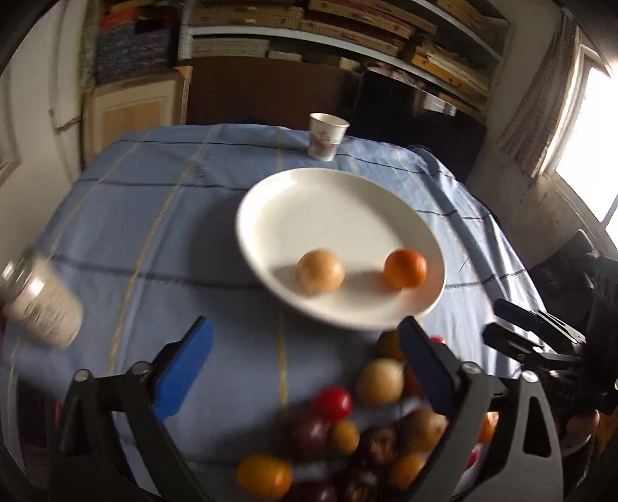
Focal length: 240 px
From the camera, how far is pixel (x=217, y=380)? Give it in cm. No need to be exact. 17 centimetres.
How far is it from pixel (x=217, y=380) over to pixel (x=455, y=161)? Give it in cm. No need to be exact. 169 centimetres.
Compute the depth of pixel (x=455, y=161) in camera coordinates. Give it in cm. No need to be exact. 126 centimetres.
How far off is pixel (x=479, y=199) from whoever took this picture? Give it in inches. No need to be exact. 52 inches.
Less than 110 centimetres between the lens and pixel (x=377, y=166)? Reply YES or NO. YES.
